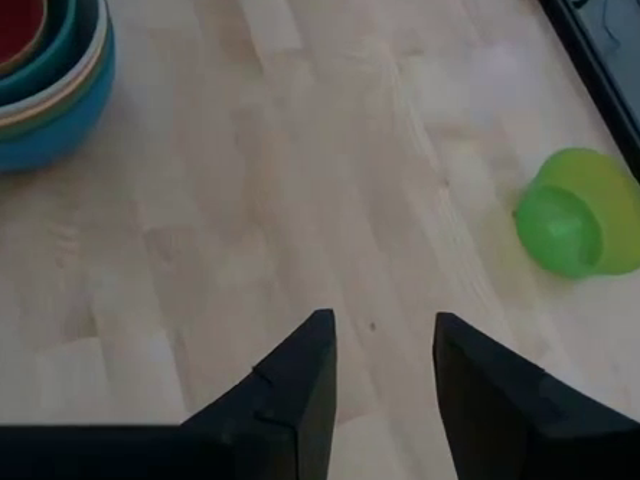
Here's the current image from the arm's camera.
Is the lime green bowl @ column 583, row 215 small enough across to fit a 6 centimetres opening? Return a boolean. False
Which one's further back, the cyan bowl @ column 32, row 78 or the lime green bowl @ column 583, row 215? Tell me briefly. I think the lime green bowl.
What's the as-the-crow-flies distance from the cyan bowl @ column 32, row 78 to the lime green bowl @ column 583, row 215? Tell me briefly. Straight line: 45.3 centimetres.
